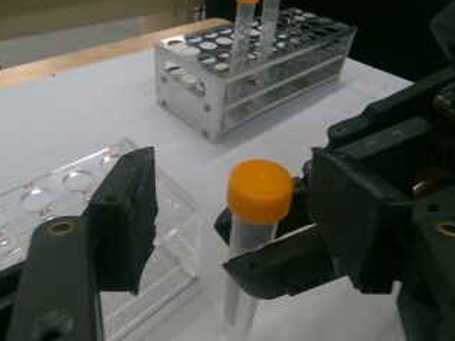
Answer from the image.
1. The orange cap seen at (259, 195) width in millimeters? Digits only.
20
